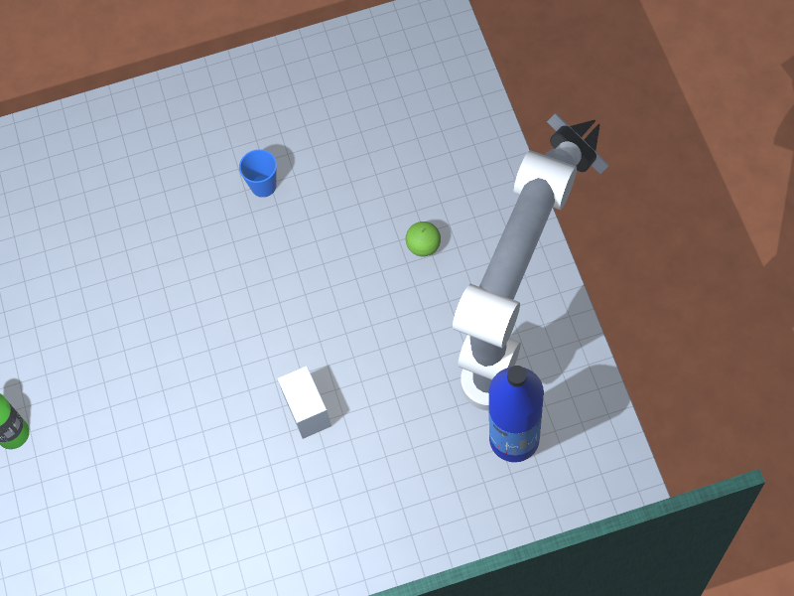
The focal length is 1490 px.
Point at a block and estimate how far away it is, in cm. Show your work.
Pixel: (305, 401)
Opposite edges: (292, 372), (317, 432)
Size in the image = √((317 - 292)² + (432 - 372)²) = 65 px
True size ≈ 11.6 cm
Depth = focal length × true size / size in the image = 1490 × 11.6 / 65 = 265.9 cm
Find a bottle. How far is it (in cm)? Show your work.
Pixel: (515, 413)
Opposite edges: (489, 413), (541, 413)
Size in the image = 541 - 489 = 52 px
True size ≈ 8.3 cm
Depth = focal length × true size / size in the image = 1490 × 8.3 / 52 = 237.8 cm
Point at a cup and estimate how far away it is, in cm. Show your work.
Pixel: (259, 172)
Opposite edges: (258, 149), (258, 196)
Size in the image = 196 - 149 = 47 px
True size ≈ 8.7 cm
Depth = focal length × true size / size in the image = 1490 × 8.7 / 47 = 275.8 cm
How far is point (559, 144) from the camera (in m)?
2.608
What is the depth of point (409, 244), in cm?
272.5
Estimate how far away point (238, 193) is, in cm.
283.8
